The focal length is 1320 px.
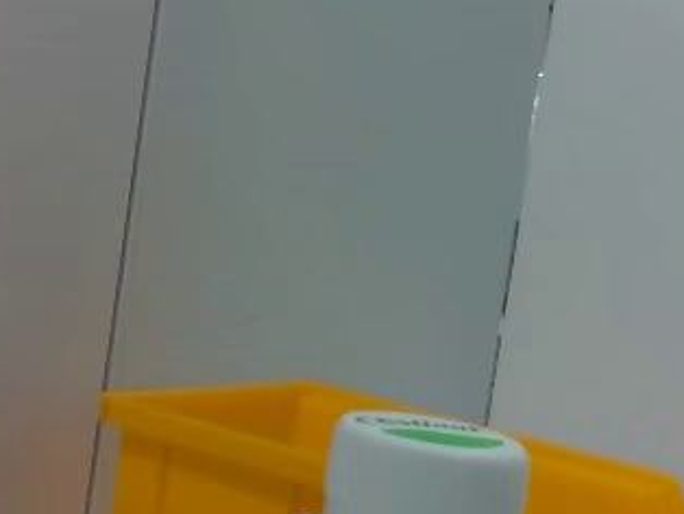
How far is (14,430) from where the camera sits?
0.560m

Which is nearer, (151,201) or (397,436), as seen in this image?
(397,436)

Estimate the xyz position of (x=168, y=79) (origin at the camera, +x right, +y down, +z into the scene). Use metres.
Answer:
(-0.081, -0.083, 0.615)

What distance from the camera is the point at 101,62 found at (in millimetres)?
575

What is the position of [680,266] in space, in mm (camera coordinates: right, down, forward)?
(230, 7, 919)

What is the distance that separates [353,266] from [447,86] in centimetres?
14.5

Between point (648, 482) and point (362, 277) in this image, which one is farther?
point (362, 277)

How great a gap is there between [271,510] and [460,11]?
0.459 m

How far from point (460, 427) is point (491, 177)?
706 mm

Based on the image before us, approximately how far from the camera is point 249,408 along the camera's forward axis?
0.581m

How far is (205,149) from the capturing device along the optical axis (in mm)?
646

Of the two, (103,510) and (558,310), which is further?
(558,310)

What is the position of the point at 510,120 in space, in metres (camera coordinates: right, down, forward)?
(0.117, -0.095, 0.929)

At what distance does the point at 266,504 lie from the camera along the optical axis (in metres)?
0.473

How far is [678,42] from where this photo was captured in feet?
3.028

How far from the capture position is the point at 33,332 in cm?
56.2

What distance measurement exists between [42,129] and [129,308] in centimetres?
10.2

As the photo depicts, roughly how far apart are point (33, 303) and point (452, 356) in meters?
0.402

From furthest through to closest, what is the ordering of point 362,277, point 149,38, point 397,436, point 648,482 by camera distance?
point 362,277
point 149,38
point 648,482
point 397,436

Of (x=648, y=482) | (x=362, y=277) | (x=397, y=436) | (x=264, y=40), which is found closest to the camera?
(x=397, y=436)

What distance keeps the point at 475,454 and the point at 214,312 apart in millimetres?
473

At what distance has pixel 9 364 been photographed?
0.553m

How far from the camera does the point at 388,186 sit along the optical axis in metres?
0.800
